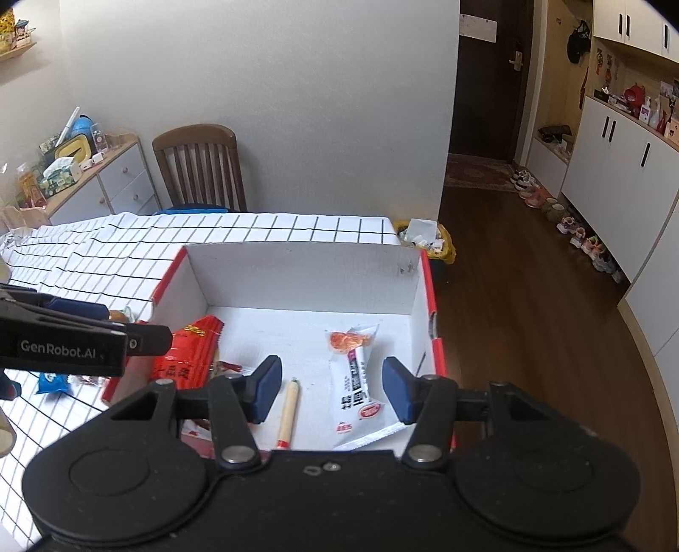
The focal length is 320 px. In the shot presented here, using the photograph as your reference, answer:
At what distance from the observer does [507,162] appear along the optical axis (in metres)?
2.39

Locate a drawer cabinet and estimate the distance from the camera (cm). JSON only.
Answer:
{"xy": [106, 183], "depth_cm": 90.3}

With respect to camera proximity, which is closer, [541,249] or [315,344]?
[315,344]

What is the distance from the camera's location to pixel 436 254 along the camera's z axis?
1144 mm

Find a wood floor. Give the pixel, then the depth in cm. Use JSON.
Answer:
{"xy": [531, 319], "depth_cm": 125.1}

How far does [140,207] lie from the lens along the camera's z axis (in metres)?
1.13

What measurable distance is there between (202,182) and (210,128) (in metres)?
0.27

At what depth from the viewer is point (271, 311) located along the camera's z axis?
1.293 feet

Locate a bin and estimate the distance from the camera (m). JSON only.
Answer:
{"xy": [425, 238], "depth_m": 1.165}

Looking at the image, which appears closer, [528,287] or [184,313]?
[184,313]

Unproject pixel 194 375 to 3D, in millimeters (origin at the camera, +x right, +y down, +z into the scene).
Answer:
(-119, 74, 247)

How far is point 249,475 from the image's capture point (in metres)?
0.05

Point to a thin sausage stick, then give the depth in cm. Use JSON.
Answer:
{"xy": [289, 412], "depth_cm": 29.4}

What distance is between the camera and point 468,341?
1.19m

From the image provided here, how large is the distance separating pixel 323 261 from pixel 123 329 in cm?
23.0

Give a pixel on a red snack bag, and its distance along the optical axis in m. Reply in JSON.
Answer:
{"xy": [187, 357], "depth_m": 0.257}

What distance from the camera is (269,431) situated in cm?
28.5

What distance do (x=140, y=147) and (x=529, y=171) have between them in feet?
9.11

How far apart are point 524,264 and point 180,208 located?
1.74 metres

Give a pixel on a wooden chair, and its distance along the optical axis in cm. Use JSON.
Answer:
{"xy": [200, 166], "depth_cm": 112.5}

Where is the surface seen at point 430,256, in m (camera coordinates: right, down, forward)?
(0.364, -0.124, 1.140)

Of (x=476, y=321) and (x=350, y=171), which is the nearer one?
(x=350, y=171)

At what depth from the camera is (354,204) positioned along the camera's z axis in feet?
4.10
